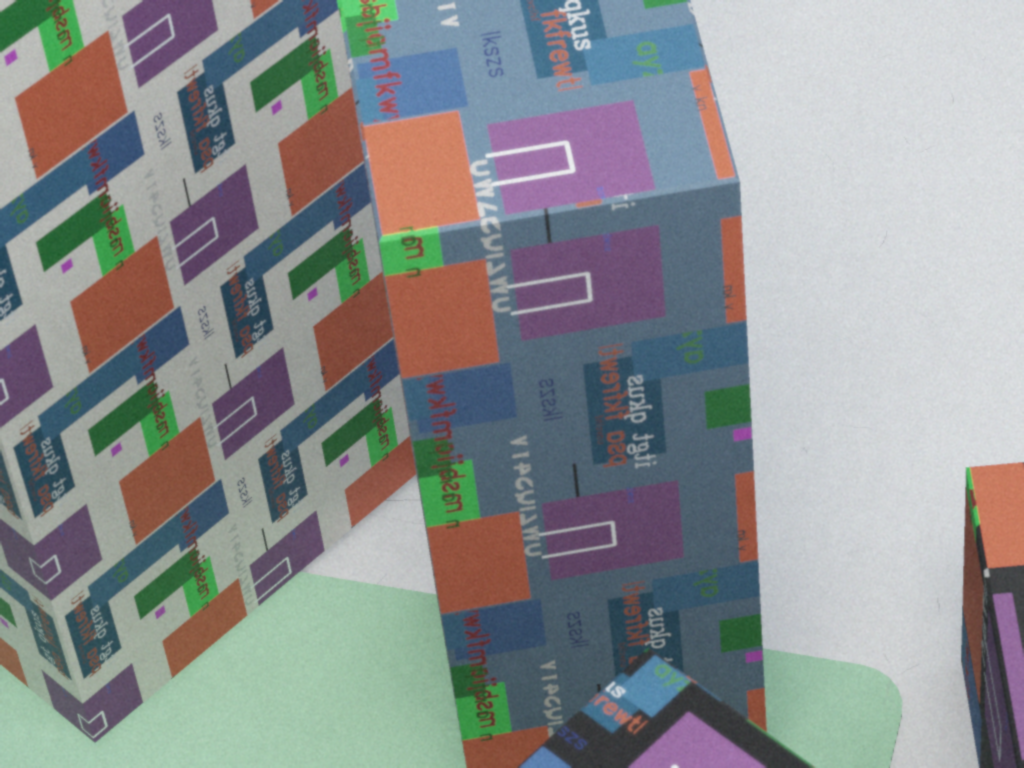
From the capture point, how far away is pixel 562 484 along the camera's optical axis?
0.686m

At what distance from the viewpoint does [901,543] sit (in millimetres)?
815

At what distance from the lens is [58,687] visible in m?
0.788

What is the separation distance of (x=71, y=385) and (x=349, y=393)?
0.096 metres

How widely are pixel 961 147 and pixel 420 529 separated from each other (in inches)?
7.18

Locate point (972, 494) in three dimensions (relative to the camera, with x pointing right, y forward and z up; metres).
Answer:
(0.098, 0.732, -0.023)

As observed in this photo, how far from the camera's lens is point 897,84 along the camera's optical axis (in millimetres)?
914

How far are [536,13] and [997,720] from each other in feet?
0.595

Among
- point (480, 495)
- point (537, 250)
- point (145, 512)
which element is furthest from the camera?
point (145, 512)

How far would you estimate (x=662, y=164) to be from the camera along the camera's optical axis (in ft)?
2.073

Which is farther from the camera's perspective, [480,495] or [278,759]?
[278,759]

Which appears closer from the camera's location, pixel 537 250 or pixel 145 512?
pixel 537 250

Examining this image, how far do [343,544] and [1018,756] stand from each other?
0.666 ft

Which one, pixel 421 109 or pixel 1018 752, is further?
pixel 1018 752

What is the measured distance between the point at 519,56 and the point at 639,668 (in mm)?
125

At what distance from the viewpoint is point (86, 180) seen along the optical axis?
0.689m

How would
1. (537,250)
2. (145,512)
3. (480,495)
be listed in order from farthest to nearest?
(145,512) > (480,495) > (537,250)

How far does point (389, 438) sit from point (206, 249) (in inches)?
4.19

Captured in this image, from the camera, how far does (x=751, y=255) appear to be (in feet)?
2.883

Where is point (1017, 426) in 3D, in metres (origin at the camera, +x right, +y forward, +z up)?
(0.123, 0.835, -0.010)

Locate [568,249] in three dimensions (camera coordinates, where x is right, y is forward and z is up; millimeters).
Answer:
(10, 635, 25)

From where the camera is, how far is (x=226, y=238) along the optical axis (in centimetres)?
73.3

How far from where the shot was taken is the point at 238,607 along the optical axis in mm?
810
